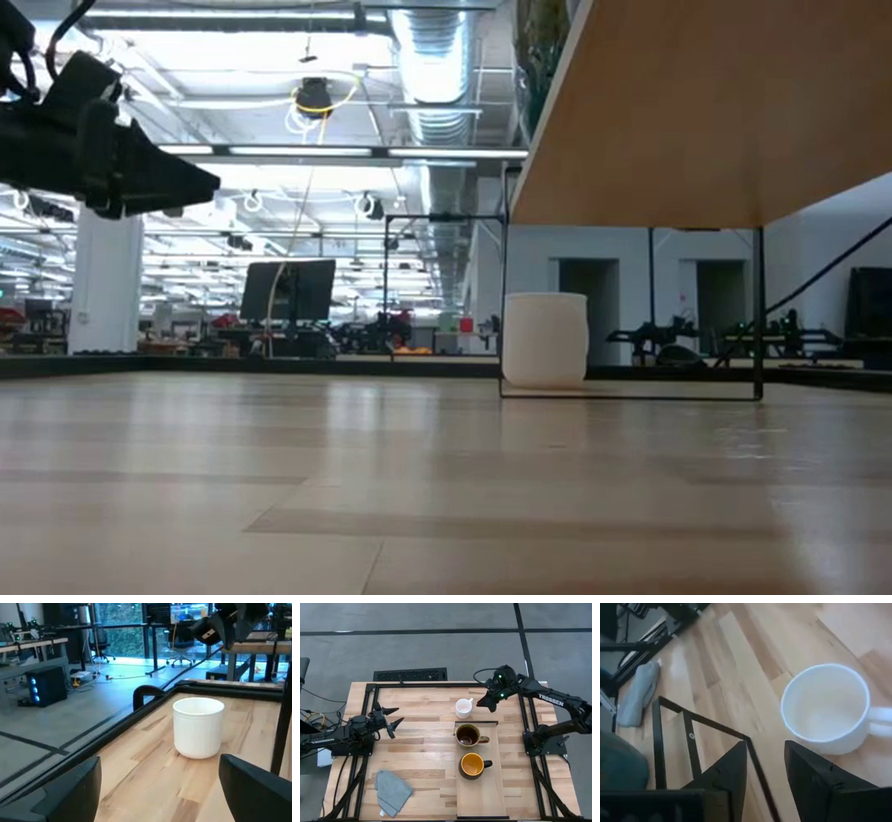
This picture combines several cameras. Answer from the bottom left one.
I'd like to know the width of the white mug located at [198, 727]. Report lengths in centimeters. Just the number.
8.2
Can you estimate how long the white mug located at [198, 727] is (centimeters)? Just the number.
11.6
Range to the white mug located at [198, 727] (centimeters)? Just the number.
39.8
